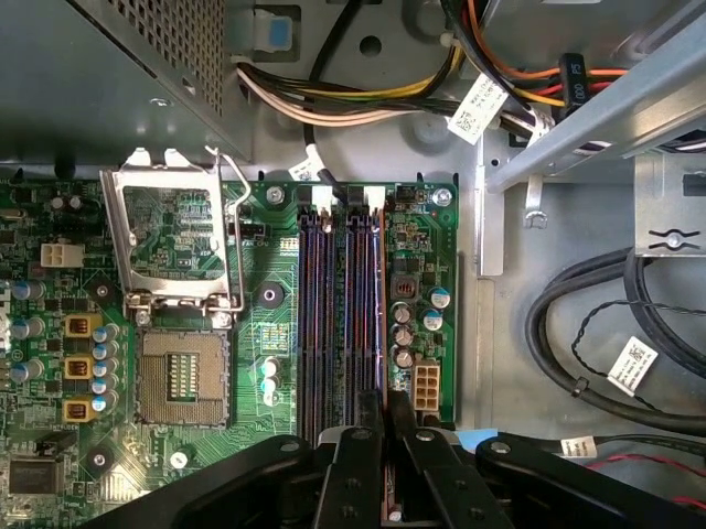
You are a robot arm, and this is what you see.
Question: camera to the motherboard seen at 265,331 distance pls
In m, please.
Answer: 0.190 m

Question: Order the spot at 594,488 and the spot at 261,287 by distance to the camera: which is closest?
Answer: the spot at 594,488

Question: Find the distance between the spot at 246,255 and the camera. In m, please.
Answer: 0.190 m

Question: The spot at 362,365 — depth? In m, please.
Answer: 0.183 m

Question: Could you check if the spot at 217,100 is closer to the camera than 0.11 m? Write 1 for yes and 0 for no.
Answer: 0

